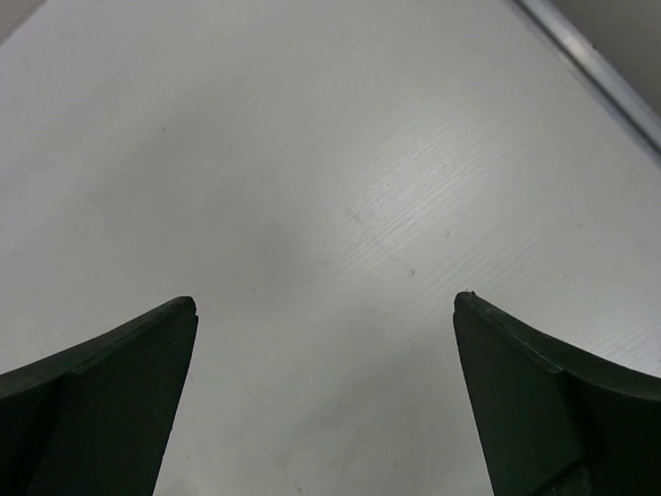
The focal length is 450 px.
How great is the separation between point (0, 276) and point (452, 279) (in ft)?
1.26

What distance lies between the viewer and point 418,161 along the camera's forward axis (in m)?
0.33

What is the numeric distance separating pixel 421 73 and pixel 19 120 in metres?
0.35

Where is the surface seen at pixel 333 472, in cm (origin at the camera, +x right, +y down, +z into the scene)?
(0.2, 16.9, 33.6)

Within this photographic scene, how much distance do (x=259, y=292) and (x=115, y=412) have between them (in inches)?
9.95

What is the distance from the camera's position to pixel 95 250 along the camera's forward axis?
0.38 metres

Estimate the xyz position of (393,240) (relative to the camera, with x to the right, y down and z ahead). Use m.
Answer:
(0.047, -0.006, 0.333)

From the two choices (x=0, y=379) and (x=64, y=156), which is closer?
(x=0, y=379)

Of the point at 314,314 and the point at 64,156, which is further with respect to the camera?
the point at 64,156

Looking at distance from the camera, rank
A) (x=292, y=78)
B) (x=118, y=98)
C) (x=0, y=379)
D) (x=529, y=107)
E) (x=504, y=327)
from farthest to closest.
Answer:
(x=118, y=98), (x=292, y=78), (x=529, y=107), (x=504, y=327), (x=0, y=379)

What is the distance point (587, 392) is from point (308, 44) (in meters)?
0.34

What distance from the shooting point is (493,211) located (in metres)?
0.32

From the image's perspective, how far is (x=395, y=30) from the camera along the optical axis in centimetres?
33.8

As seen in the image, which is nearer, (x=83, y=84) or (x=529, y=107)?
(x=529, y=107)

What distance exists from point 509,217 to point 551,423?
0.851ft

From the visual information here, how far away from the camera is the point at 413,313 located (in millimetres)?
329

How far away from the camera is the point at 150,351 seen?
116 mm

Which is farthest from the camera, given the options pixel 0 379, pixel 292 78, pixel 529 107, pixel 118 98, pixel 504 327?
pixel 118 98

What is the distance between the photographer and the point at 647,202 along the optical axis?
302mm

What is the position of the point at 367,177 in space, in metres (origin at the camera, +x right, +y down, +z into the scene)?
(0.028, -0.053, 0.338)

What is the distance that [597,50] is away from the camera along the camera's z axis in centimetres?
33.1

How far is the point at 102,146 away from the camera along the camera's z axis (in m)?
0.38

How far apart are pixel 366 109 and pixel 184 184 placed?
0.515ft
